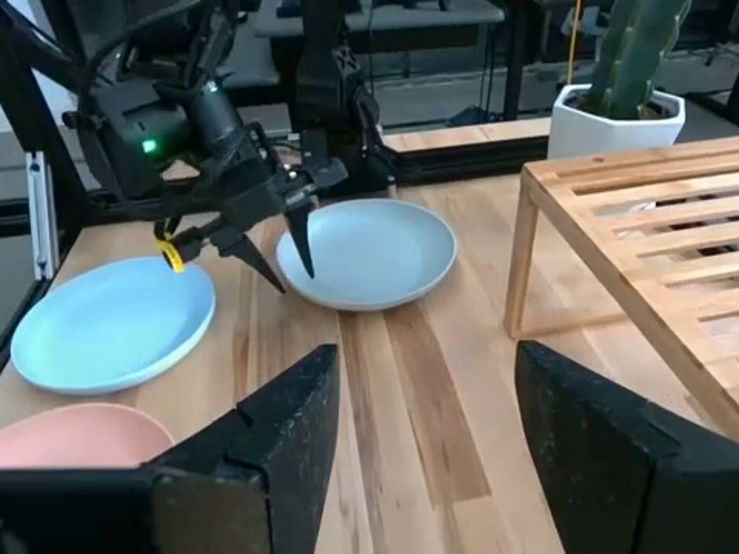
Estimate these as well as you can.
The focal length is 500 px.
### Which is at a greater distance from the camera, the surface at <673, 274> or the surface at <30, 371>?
surface at <30, 371>

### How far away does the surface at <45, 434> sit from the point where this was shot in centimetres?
41.4

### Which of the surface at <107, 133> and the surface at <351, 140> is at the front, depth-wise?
surface at <107, 133>

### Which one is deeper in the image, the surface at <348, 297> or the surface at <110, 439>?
surface at <348, 297>

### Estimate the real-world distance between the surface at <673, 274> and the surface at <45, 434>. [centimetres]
47.5

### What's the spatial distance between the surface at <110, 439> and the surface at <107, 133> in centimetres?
24.0

